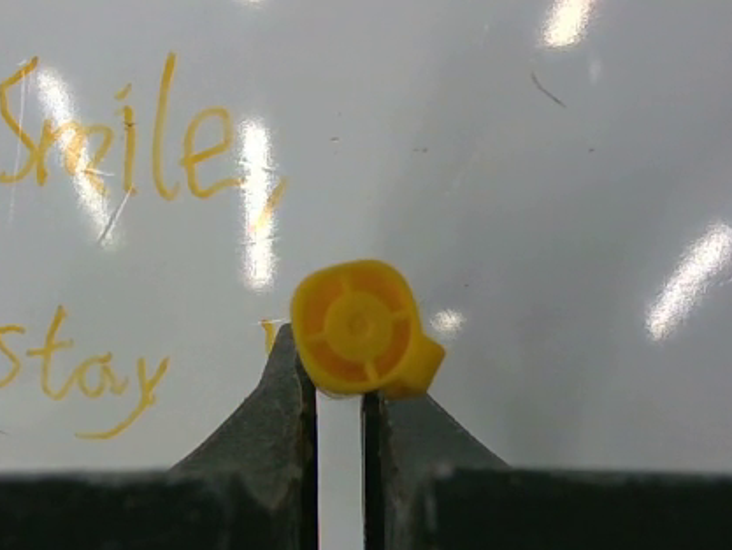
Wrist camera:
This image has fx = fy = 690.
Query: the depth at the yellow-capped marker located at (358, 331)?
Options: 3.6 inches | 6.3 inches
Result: 3.6 inches
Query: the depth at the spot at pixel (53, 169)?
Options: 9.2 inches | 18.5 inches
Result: 9.2 inches
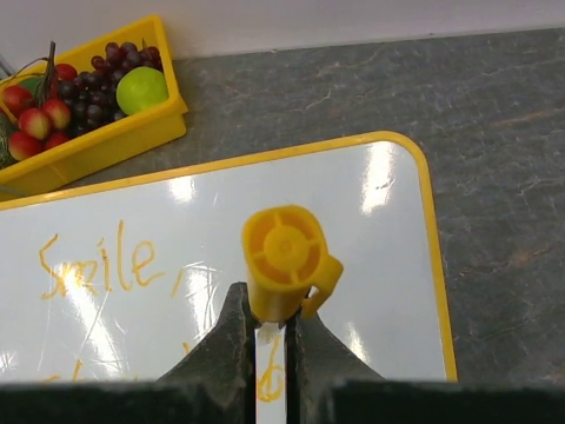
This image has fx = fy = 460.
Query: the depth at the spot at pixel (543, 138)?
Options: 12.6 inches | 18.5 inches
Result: 18.5 inches
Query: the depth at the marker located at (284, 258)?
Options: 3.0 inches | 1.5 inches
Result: 3.0 inches
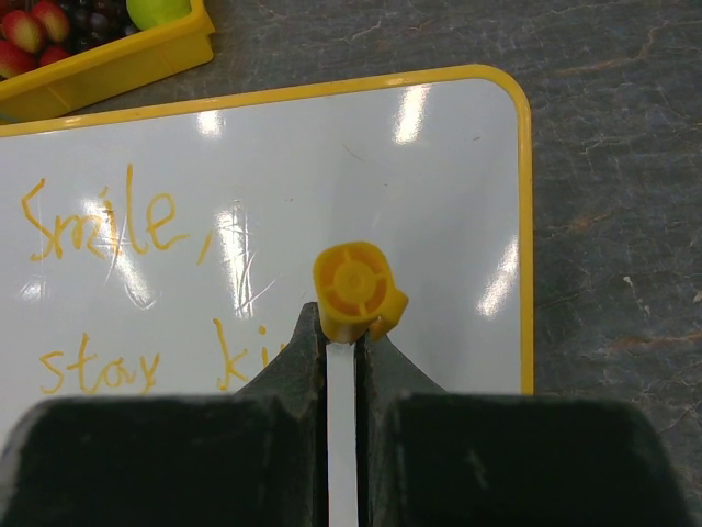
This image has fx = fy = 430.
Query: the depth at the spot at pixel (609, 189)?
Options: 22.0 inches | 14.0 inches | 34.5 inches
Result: 14.0 inches
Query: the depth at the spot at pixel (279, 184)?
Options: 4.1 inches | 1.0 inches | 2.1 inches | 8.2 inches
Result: 8.2 inches
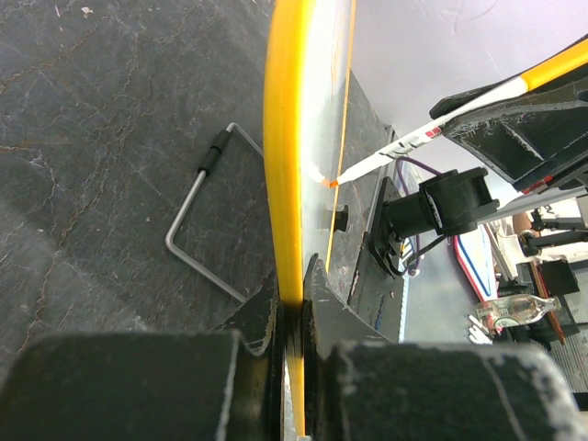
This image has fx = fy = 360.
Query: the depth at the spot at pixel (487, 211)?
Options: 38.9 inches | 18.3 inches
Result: 18.3 inches
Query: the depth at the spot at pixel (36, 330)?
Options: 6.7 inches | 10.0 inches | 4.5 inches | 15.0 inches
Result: 6.7 inches
